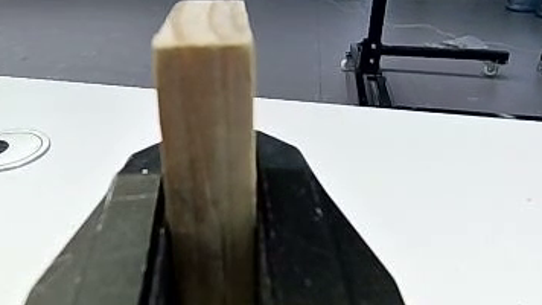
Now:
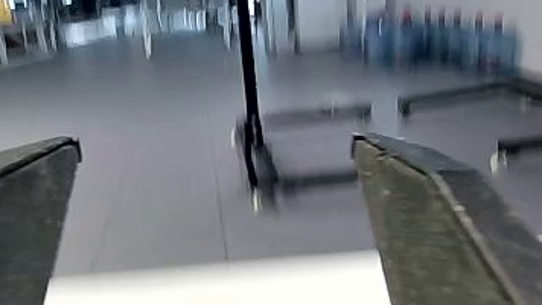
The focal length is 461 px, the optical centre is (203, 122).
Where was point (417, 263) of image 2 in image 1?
on the gripper
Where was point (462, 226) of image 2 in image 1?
on the gripper
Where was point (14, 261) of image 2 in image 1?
on the gripper
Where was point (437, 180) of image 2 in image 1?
on the gripper
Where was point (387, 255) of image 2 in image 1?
on the gripper
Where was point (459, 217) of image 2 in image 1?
on the gripper
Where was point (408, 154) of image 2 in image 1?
on the gripper
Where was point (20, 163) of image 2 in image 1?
on the gripper
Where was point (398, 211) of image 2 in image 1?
on the gripper
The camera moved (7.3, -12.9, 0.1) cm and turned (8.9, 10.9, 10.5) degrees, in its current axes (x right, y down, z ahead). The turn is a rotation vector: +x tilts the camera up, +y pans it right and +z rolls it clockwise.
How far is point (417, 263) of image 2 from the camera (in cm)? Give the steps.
In image 1: it moves with the camera, so can't triangulate
Depth by eye ~ 7.3 cm
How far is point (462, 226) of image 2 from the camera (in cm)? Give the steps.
In image 1: it moves with the camera, so can't triangulate
Depth by eye ~ 6.3 cm
